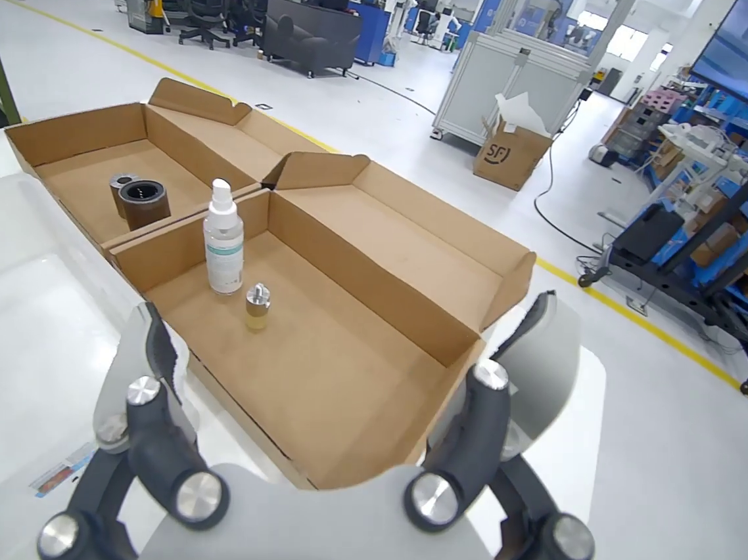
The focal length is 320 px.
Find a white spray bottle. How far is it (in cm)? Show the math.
Pixel: (223, 244)
Endpoints: (204, 236), (243, 236)
Apparent size = 243 − 204 = 39 px
Actual size ≈ 3.8 cm
Depth = focal length × actual size ÷ apparent size = 320 × 3.8 ÷ 39 = 31.2 cm
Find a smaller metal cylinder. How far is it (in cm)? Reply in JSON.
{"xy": [119, 184], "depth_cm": 39.8}
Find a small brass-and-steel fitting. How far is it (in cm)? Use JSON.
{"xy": [257, 311], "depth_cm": 32.9}
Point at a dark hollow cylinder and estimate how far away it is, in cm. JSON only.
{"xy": [144, 206], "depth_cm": 35.7}
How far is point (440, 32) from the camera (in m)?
5.353
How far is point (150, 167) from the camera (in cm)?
51.6
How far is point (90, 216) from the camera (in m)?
0.414
